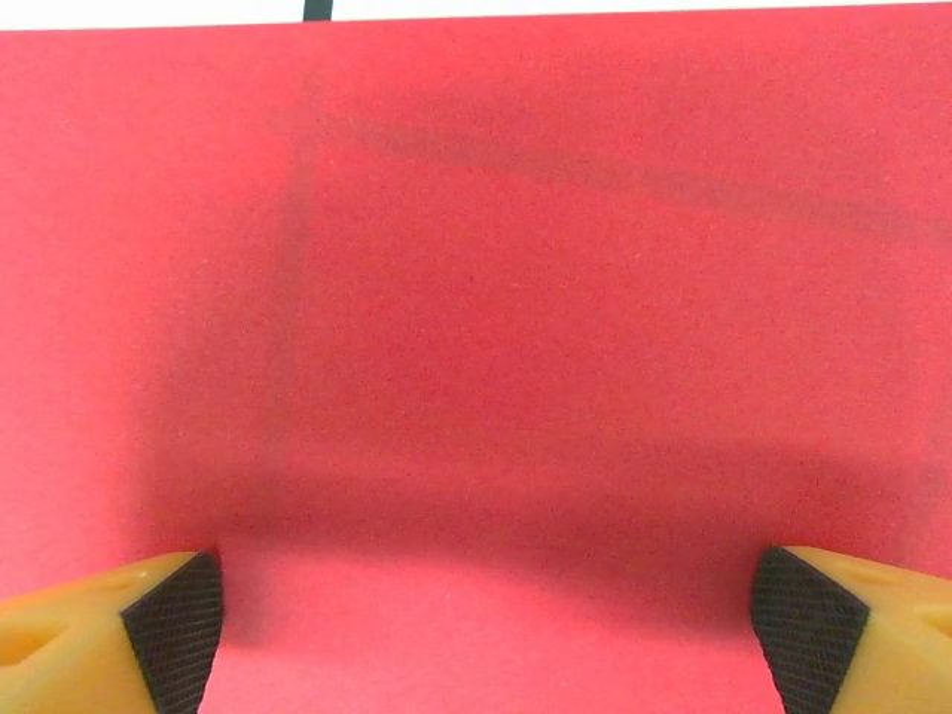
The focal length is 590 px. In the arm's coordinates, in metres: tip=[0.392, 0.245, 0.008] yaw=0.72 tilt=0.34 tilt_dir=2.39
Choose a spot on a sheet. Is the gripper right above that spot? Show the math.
Sheet: at (476, 299)
Going straight down, the gripper lands at: (488, 580)
Offset right in the picture ≈ -0.001 m
Offset up in the picture ≈ 0.045 m
Picture right, in the arm's axes = (cos(yaw), sin(yaw)) = (cos(0.72), sin(0.72)) = (0.752, 0.659)
Picture up, in the arm's axes = (-sin(yaw), cos(yaw)) = (-0.659, 0.752)
Move = offset right × picture right + offset up × picture up = -0.001 × (0.752, 0.659) + 0.045 × (-0.659, 0.752) = (-0.030, 0.033) m
Goal = tip + move = (0.392, 0.245) + (-0.030, 0.033) = (0.362, 0.278) m
Distance to move = √((-0.030)² + 0.033²) = 0.045 m
Lined up (within 0.02 m)? 0.045 ≥ 0.02, so no
